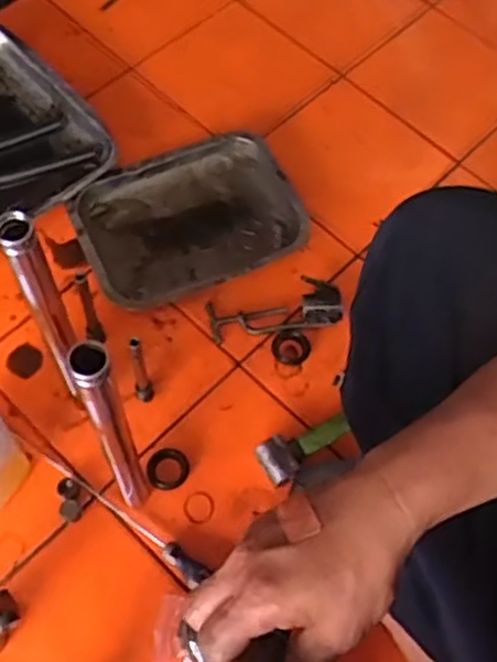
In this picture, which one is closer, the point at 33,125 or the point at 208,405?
the point at 208,405

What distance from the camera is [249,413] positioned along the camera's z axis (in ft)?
2.689

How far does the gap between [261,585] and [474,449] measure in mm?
129

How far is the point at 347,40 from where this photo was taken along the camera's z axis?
1383mm

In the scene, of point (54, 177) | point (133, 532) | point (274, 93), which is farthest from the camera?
point (274, 93)

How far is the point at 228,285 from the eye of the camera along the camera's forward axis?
853 millimetres

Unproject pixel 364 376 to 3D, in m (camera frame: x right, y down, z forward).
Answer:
(0.078, 0.030, 0.512)

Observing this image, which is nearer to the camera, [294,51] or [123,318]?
[123,318]

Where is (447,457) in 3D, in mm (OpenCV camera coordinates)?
(104, 65, 396)

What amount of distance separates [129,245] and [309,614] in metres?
0.585

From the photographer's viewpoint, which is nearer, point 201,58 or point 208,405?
point 208,405

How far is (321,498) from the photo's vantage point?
0.413 m

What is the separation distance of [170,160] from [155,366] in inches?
10.21

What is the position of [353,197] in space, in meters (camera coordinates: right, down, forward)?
(0.131, -0.166, 0.943)

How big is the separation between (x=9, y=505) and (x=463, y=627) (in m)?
0.444

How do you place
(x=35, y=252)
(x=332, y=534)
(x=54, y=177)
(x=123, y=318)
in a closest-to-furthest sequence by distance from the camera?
(x=332, y=534) → (x=35, y=252) → (x=123, y=318) → (x=54, y=177)

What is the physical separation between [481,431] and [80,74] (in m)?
0.800

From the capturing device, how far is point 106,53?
3.382 feet

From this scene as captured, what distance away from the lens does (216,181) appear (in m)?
0.932

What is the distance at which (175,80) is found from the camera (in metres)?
0.999

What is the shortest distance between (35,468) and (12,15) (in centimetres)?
61.2

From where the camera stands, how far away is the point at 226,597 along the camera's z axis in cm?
40.6

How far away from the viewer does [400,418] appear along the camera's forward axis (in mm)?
508
